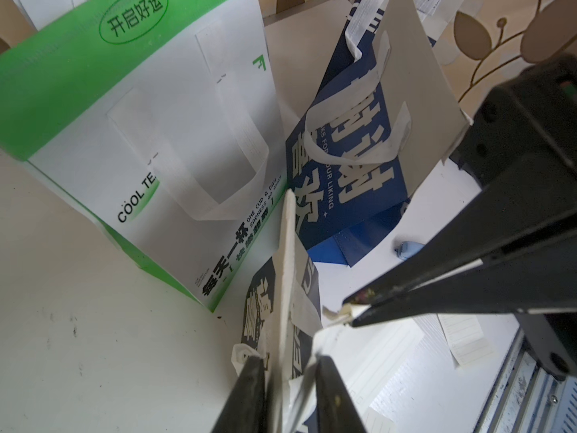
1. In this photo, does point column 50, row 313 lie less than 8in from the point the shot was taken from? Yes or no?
No.
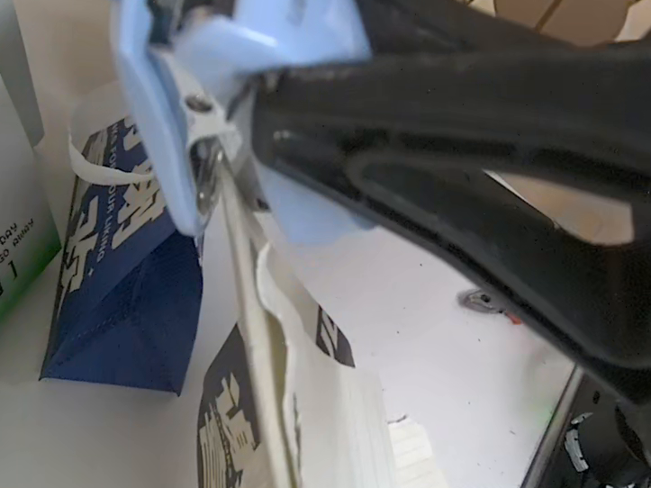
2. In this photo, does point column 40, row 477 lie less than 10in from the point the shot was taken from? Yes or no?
No.
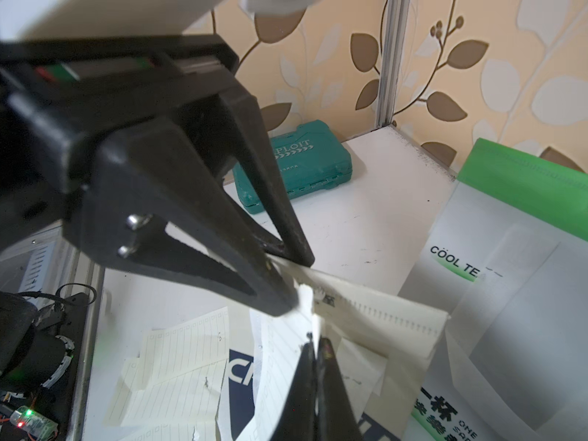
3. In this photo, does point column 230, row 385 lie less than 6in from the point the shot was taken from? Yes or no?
No.
